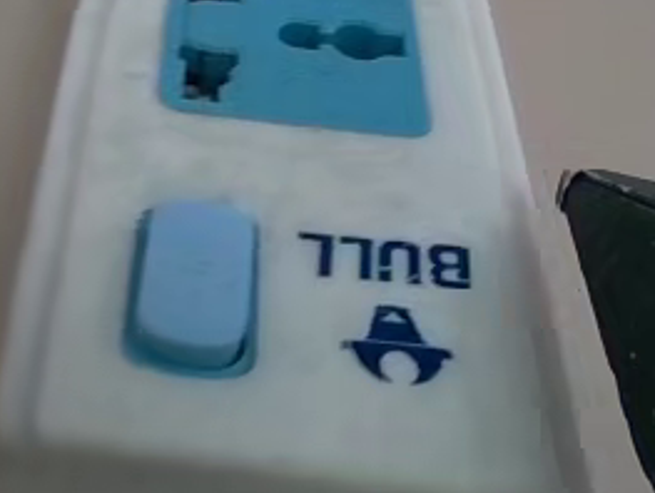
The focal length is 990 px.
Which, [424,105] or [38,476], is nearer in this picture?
[38,476]

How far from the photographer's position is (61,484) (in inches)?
3.53

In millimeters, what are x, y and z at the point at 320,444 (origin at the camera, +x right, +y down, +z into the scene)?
(-1, 17, 90)

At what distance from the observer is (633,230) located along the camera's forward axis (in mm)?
96

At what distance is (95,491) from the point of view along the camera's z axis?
0.091 m

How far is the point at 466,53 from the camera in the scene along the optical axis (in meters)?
0.127

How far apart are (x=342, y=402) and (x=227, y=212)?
2.2 cm

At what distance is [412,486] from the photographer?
0.091 metres

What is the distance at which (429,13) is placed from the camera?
0.130 m

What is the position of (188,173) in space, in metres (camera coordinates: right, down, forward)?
(-0.015, -0.008, 0.105)

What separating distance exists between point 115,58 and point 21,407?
4.7 cm

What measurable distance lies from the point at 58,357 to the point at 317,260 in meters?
0.028

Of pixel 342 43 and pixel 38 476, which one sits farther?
pixel 342 43

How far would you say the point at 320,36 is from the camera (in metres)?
0.125

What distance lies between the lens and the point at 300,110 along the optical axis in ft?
0.375

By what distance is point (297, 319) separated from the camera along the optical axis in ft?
0.318

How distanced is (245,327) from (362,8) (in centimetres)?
5.3

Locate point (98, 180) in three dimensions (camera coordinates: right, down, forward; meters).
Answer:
(-0.024, -0.007, 0.102)

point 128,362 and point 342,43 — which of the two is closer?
point 128,362

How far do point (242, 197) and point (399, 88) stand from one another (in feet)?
0.089
